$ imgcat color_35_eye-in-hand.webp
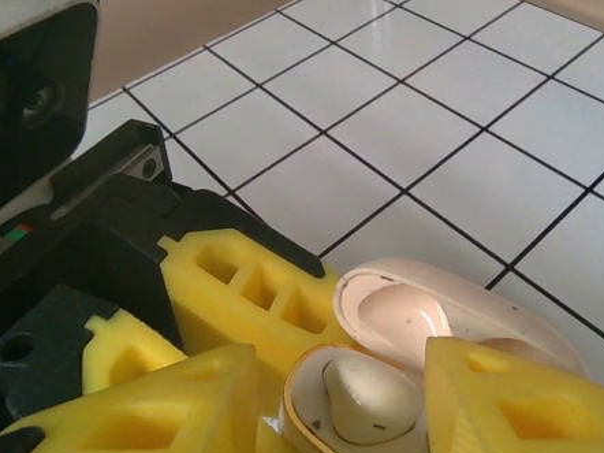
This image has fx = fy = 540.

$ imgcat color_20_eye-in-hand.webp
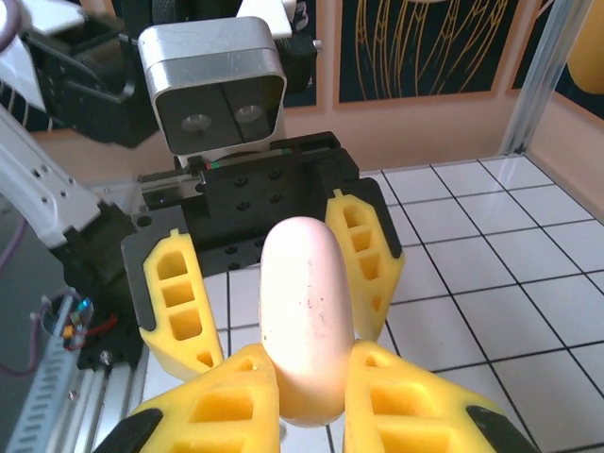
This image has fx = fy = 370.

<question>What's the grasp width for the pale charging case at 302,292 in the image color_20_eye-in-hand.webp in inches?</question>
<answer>0.9 inches</answer>
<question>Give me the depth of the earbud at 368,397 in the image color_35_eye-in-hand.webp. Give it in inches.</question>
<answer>3.9 inches</answer>
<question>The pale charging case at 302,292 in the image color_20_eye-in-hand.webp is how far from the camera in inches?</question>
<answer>3.3 inches</answer>
